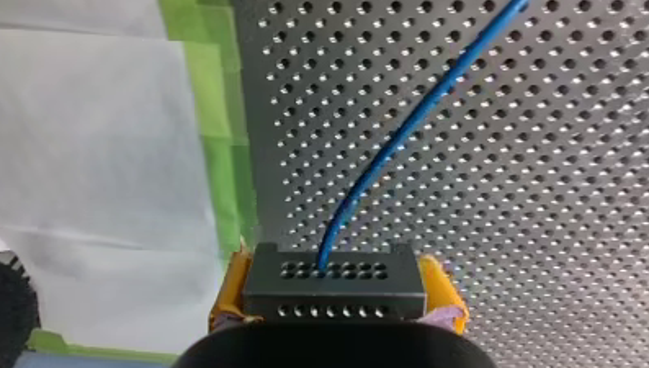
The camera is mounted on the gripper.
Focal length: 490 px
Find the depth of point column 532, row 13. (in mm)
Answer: Somewhere near 328 mm.
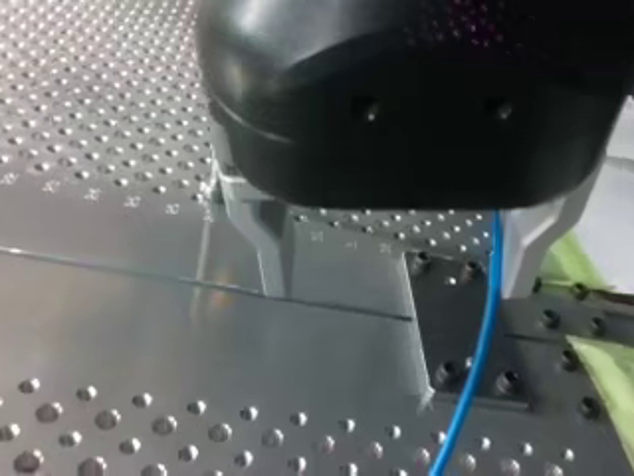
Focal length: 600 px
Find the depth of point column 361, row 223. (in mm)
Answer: Somewhere near 360 mm.
